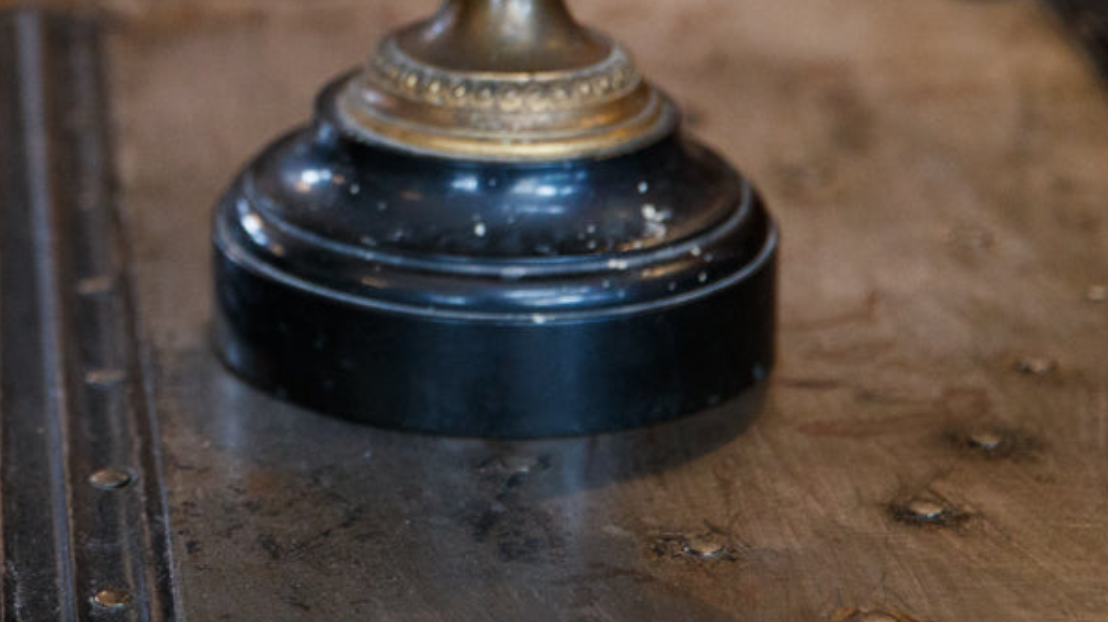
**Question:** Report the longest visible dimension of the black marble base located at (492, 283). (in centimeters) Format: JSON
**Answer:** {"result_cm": 9.3}

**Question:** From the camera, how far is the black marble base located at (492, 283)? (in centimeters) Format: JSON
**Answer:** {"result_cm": 76.6}

